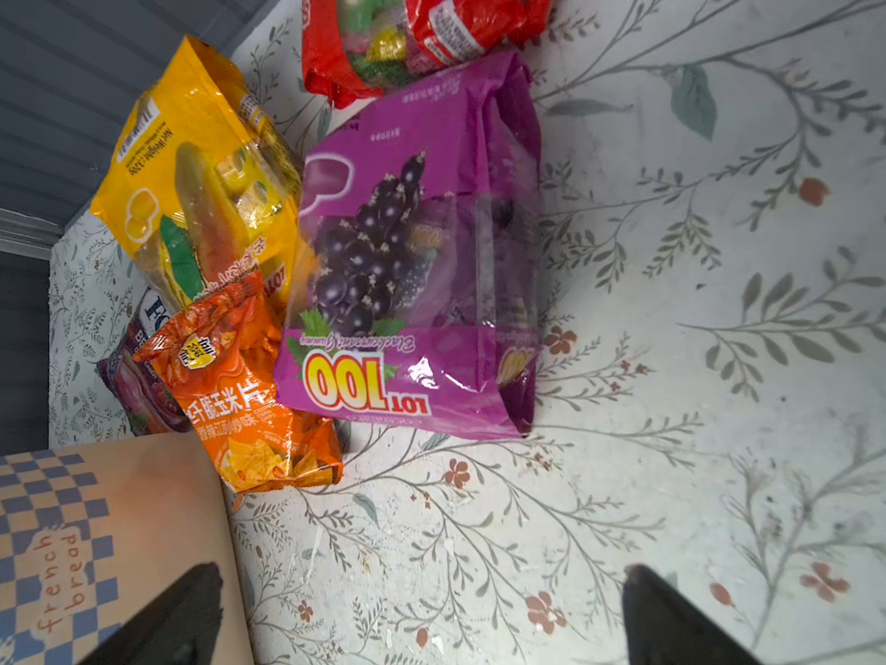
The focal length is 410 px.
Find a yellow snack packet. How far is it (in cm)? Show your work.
Position in the image: (198, 195)
Opposite edges: (170, 299), (255, 98)
Size in pixels = sqrt((255 - 170)^2 + (299 - 98)^2) = 218 px
Real size ≈ 14.2 cm
Distance = focal length * real size / size in pixels = 410 * 14.2 / 218 = 26.7 cm
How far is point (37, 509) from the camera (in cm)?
23.6
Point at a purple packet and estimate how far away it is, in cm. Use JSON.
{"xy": [412, 337], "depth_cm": 16.9}
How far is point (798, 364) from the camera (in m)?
0.156
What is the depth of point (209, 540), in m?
0.312
